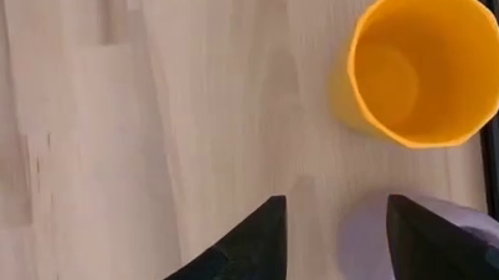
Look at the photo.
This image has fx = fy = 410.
If the image is read out row by row starting from the top, is the orange mug near 428,63 reached before the lavender mug near 363,250?
=> yes
Compared with the orange mug near 428,63, does the lavender mug near 363,250 have more room between it and the photo's top edge?
=> yes
